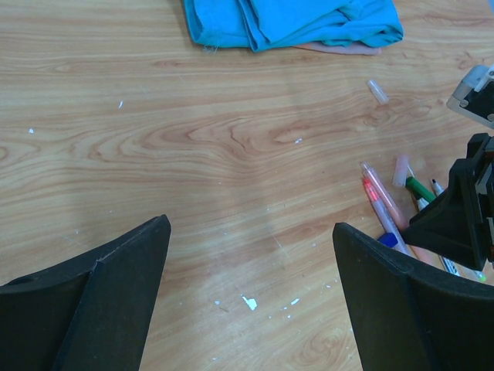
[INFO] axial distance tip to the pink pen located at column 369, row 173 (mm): 146
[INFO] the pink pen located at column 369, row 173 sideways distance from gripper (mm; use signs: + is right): 127
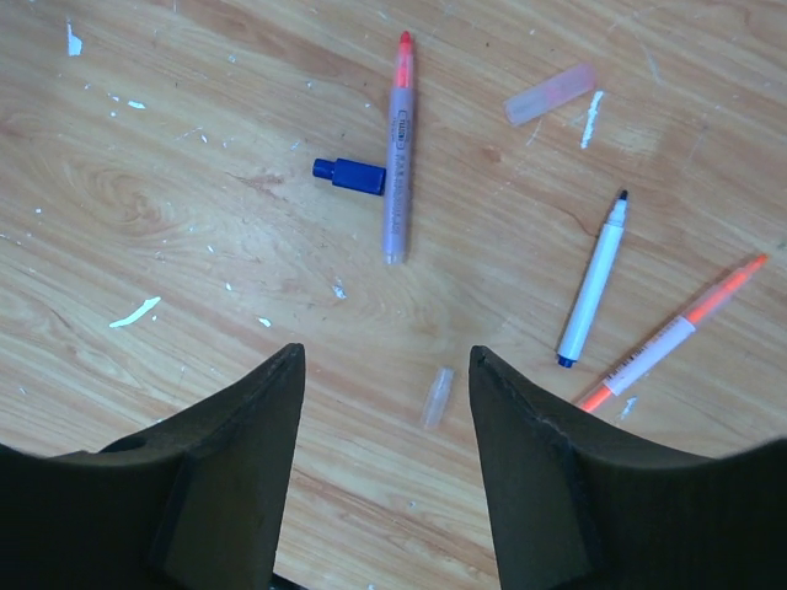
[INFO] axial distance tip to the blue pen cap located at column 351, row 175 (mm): 103
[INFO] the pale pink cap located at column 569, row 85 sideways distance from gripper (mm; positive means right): 86
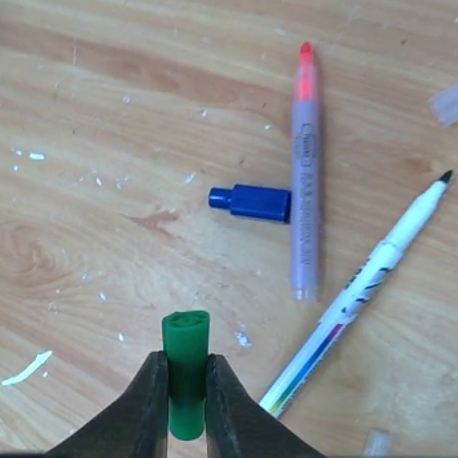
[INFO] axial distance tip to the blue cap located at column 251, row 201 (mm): 85
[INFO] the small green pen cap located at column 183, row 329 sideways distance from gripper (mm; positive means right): 4
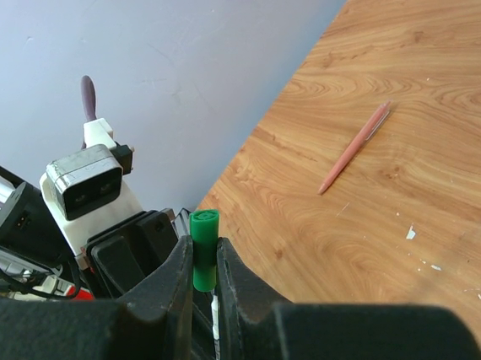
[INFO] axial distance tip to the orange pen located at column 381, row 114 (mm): 265
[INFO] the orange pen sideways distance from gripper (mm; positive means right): 222
